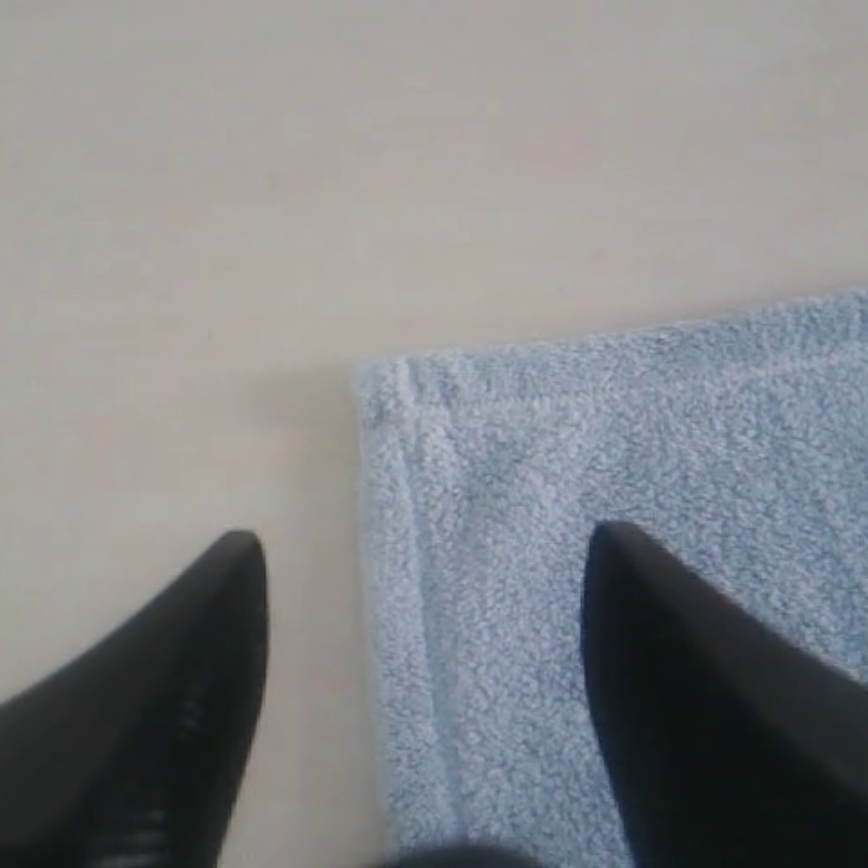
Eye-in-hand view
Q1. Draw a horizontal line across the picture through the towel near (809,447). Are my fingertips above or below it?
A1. The fingertips appear below the towel near (809,447) in the picture.

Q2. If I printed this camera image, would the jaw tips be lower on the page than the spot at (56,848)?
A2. No.

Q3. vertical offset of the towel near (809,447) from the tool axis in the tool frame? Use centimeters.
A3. Move the gripper 3.8 cm down.

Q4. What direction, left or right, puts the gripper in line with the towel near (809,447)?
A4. Right, that's it.

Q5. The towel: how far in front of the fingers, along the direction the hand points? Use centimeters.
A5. 14.5 cm or so.

